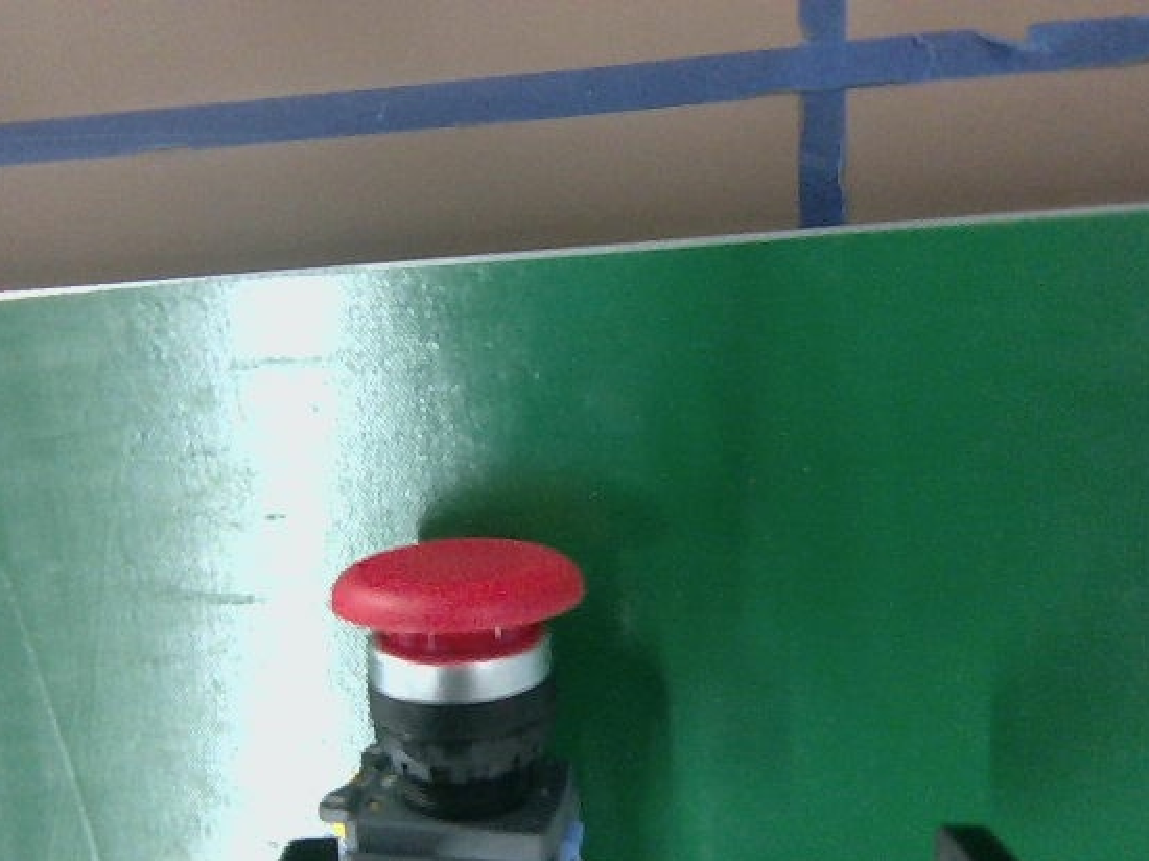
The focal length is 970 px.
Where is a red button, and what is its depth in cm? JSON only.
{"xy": [437, 586], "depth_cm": 14.5}
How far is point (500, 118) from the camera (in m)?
0.221
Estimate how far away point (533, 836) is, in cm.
14.3
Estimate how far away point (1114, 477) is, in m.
0.150
